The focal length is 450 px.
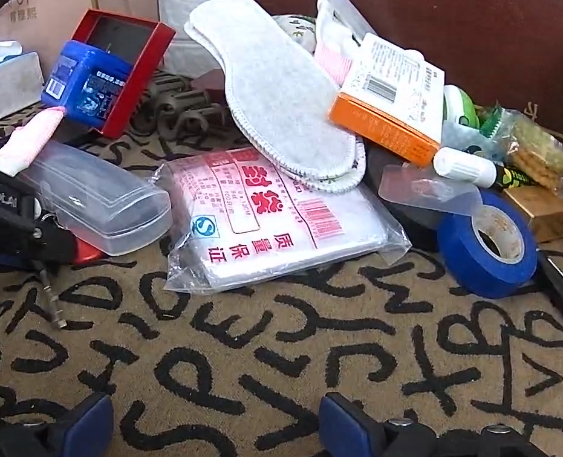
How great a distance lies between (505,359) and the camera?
182 mm

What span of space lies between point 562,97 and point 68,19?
1.681ft

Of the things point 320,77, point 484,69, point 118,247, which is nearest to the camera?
point 118,247

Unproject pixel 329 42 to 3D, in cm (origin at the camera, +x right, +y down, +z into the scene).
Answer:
(4.1, -14.7, 33.6)

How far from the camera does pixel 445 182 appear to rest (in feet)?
0.793

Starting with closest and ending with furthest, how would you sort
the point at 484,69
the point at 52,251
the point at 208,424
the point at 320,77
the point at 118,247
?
the point at 208,424
the point at 52,251
the point at 118,247
the point at 320,77
the point at 484,69

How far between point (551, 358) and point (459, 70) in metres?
0.326

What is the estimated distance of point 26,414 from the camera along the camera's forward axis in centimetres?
14.3

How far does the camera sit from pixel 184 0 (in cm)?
49.4

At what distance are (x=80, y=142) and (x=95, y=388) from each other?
0.251 metres

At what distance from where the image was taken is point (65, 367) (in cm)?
16.5

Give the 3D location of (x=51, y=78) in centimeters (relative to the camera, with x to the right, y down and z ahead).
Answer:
(-17.8, -12.7, 31.6)

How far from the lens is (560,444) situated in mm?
145

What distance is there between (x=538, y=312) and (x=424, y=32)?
31.4cm

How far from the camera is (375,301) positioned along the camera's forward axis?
8.18 inches

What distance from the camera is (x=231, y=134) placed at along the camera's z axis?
356 mm

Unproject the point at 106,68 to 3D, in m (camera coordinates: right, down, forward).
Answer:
(-0.127, -0.125, 0.308)

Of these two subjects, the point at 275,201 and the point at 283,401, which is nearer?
the point at 283,401

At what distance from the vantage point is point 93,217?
21.8cm

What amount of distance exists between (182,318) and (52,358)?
2.40 inches

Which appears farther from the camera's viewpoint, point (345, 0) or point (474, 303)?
point (345, 0)

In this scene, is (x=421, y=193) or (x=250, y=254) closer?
(x=250, y=254)

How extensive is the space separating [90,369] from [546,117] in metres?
0.459
